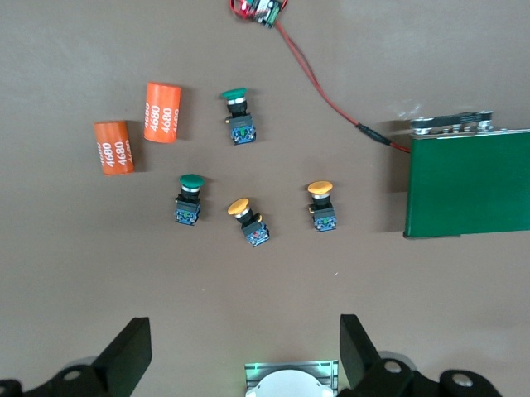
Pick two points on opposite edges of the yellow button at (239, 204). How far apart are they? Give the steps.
Actual size ≈ 3.7 cm
Edge pixels: (230, 214), (246, 198)
Size in pixels = √((246 - 230)² + (214 - 198)²) = 23 px
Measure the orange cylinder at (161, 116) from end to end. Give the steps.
Actual size ≈ 8.2 cm
Edge pixels: (159, 142), (164, 84)
Size in pixels = √((164 - 159)² + (142 - 84)²) = 58 px
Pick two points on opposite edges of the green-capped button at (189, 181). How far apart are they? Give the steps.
Actual size ≈ 3.6 cm
Edge pixels: (180, 181), (203, 181)
Size in pixels = 203 - 180 = 23 px
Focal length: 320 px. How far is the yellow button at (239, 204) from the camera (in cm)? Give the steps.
Depth = focal length · actual size / size in pixels = 320 · 3.7 / 23 = 51.5 cm
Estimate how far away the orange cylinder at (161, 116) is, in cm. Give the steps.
Depth = focal length · actual size / size in pixels = 320 · 8.2 / 58 = 45.2 cm
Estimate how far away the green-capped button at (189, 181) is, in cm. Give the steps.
Depth = focal length · actual size / size in pixels = 320 · 3.6 / 23 = 50.1 cm
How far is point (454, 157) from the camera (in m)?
0.442
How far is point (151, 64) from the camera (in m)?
0.471
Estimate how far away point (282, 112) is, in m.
0.492
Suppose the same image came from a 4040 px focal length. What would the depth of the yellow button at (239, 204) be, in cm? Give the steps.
Depth = focal length · actual size / size in pixels = 4040 · 3.7 / 23 = 649.9 cm
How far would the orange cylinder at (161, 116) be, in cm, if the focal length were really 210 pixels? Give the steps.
Depth = focal length · actual size / size in pixels = 210 · 8.2 / 58 = 29.7 cm
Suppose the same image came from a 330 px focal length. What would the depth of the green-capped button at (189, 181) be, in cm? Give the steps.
Depth = focal length · actual size / size in pixels = 330 · 3.6 / 23 = 51.7 cm
